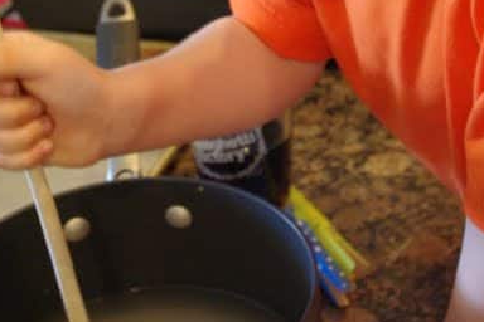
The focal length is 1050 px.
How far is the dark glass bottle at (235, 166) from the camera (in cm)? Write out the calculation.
Endpoints: (193, 163), (291, 163)
Real size ~ 7.0 cm
Size in the image = 291 - 193 = 98 px
Depth = focal length * real size / size in the image = 1050 * 7.0 / 98 = 75.0 cm
